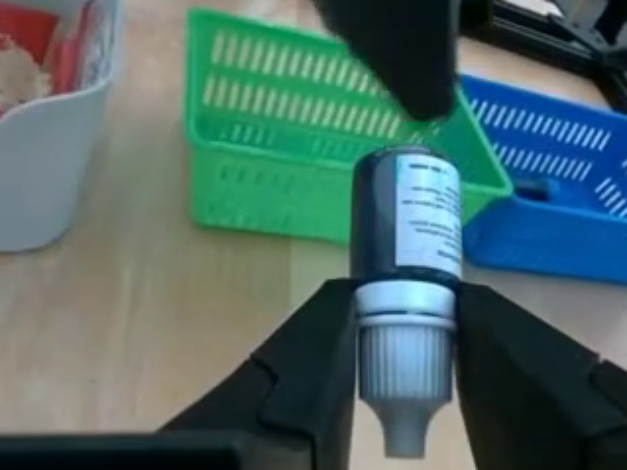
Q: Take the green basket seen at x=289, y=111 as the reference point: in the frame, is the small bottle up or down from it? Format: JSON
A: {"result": "down"}
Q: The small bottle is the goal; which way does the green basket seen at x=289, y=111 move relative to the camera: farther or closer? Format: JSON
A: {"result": "closer"}
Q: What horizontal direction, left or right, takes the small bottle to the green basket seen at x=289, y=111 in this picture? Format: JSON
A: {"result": "left"}
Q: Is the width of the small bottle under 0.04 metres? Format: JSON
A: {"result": true}
